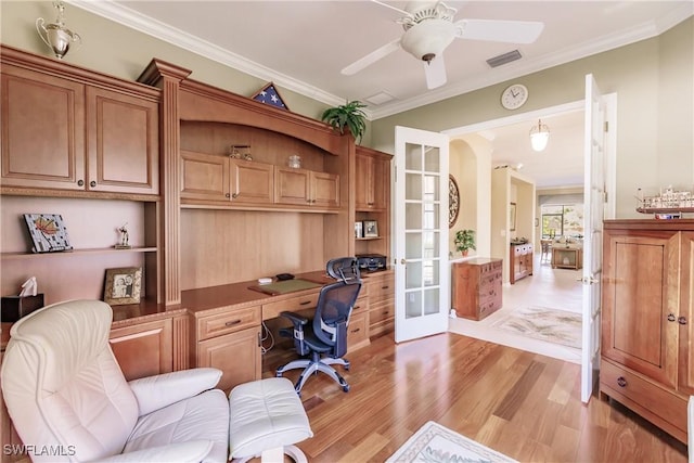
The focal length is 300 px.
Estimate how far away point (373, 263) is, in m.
3.730
